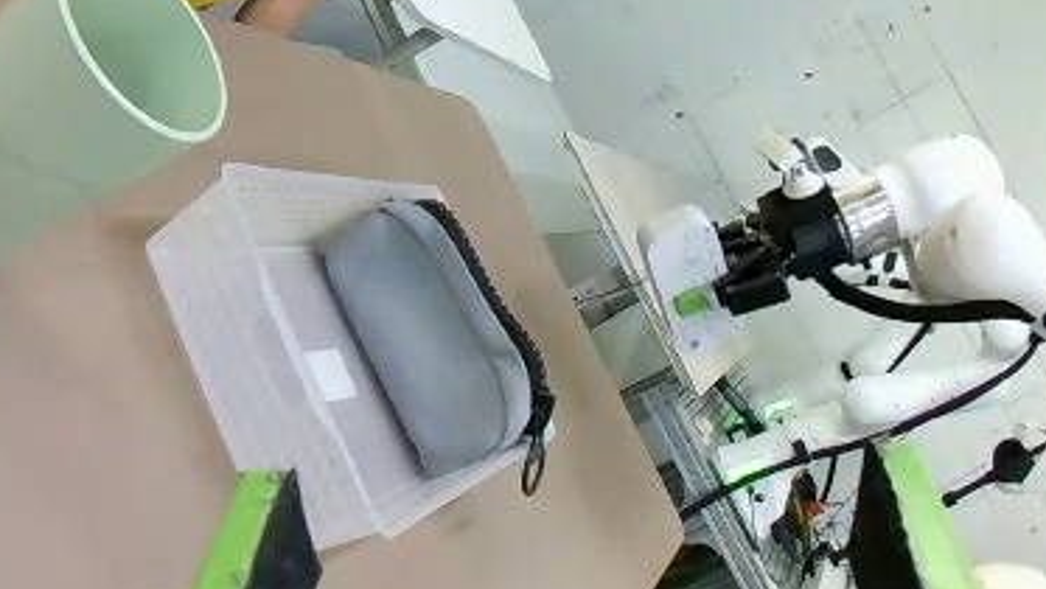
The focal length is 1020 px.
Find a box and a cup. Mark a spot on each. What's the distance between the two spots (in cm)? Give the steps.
Box: at (290, 385), depth ≈ 50.2 cm
Cup: at (91, 82), depth ≈ 31.7 cm
Offset across the image ≈ 14.1 cm
Depth offset = 50.2 − 31.7 = 18.5 cm
Total distance = √(offset across the image² + depth offset²) = √(14.1² + 18.5²) = 23.3 cm
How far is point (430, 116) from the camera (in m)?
1.087
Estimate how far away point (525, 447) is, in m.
0.705
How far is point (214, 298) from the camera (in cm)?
52.3
